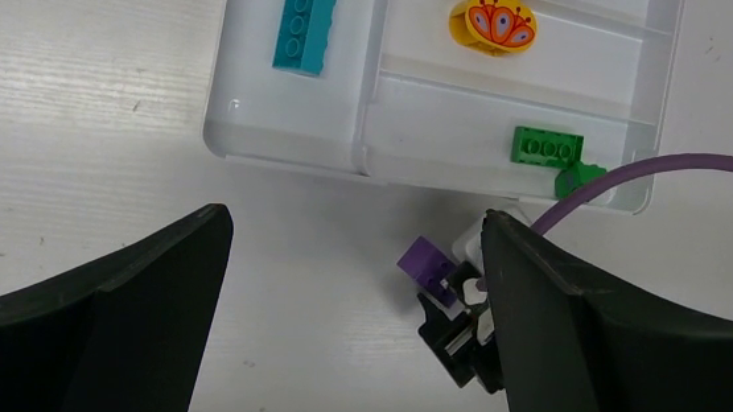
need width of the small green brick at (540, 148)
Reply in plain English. Just about 1.2 inches.
